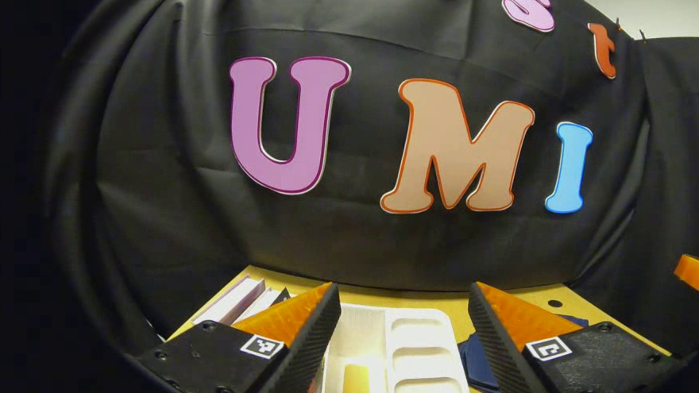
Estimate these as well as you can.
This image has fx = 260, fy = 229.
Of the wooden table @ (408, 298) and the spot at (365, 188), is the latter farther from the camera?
no
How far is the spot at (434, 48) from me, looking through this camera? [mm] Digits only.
425
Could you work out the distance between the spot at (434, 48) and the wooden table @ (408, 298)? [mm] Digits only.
723
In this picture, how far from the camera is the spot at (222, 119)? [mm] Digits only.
535
